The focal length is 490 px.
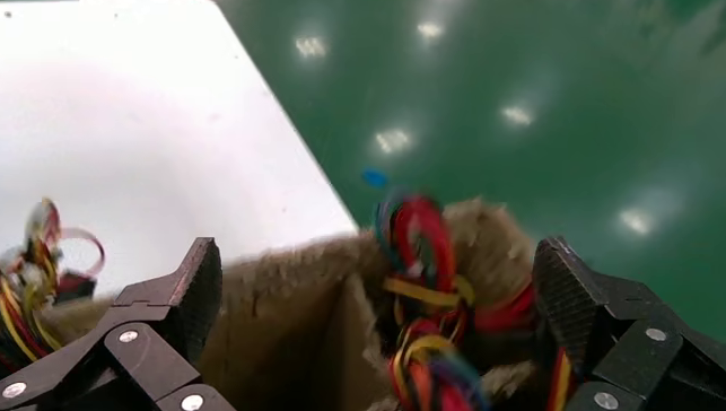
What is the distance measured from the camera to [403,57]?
2302mm

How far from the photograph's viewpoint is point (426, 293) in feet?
0.806

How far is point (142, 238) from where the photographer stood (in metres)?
0.528

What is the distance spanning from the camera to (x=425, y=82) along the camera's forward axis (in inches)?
86.61

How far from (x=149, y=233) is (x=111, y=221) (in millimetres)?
45

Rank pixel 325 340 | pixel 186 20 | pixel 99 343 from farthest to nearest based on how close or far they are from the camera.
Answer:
pixel 186 20
pixel 325 340
pixel 99 343

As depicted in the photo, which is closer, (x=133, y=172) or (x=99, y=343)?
(x=99, y=343)

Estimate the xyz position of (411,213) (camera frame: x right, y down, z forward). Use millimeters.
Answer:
(24, 4, 249)

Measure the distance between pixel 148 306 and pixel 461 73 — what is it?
2345mm

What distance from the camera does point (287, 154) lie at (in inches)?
26.26

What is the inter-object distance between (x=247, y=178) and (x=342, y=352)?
1.225 feet

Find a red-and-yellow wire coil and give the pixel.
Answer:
(427, 322)

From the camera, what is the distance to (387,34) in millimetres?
2408

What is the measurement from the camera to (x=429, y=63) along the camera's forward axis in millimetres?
2312

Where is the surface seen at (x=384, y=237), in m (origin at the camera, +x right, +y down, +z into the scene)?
(0.011, 0.017, 0.259)

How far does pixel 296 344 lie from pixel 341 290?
5.7 cm

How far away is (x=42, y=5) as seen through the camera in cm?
77.2

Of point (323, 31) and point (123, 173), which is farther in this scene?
point (323, 31)
